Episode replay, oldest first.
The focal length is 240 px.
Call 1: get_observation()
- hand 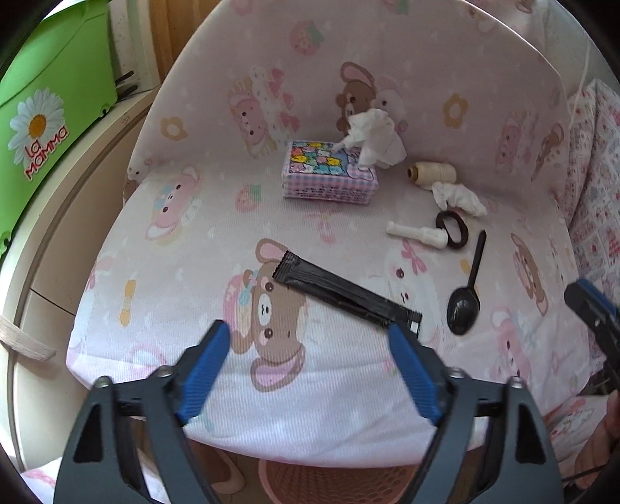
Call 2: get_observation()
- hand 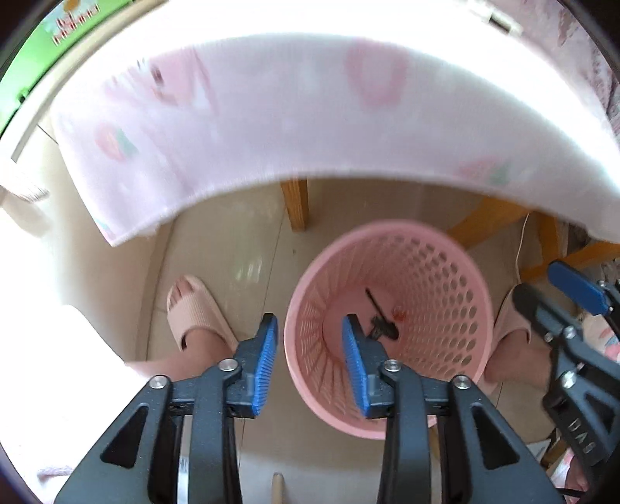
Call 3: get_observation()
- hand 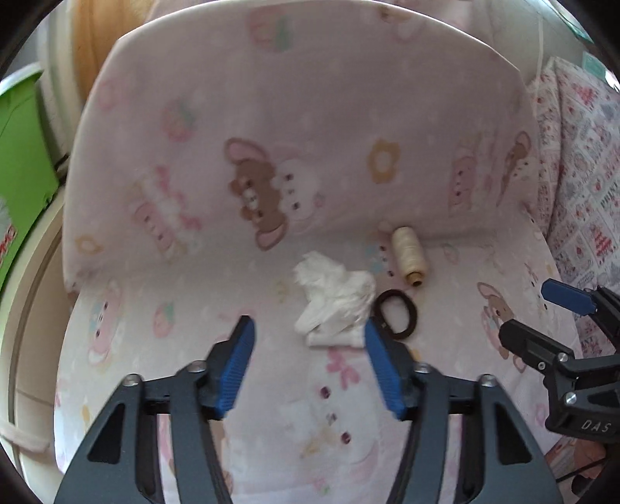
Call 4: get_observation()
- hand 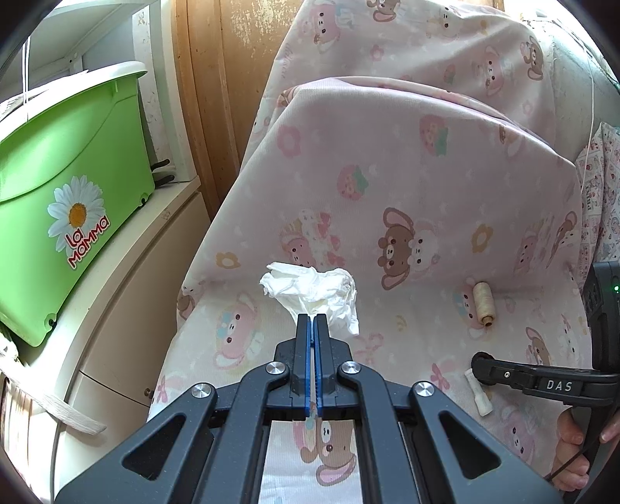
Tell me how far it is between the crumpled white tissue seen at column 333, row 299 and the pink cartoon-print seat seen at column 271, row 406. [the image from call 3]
8.2 cm
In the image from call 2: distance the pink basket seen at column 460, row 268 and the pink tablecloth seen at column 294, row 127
26.4 cm
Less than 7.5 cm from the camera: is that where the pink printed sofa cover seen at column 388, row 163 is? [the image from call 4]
no
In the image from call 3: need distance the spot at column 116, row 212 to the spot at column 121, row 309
8.4 cm
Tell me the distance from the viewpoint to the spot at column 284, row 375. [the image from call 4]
7.6 cm
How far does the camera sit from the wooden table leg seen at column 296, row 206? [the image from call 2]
37.0 cm
